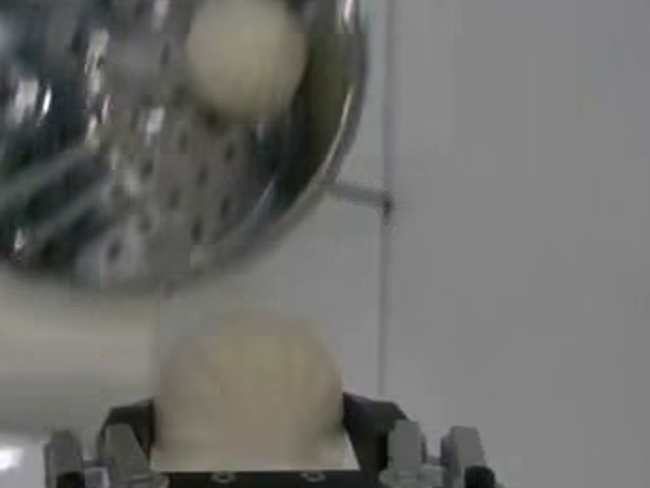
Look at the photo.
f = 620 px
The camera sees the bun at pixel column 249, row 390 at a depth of 23 cm.
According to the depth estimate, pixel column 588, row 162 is 48 cm from the camera.
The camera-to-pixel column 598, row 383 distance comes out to 45 cm.
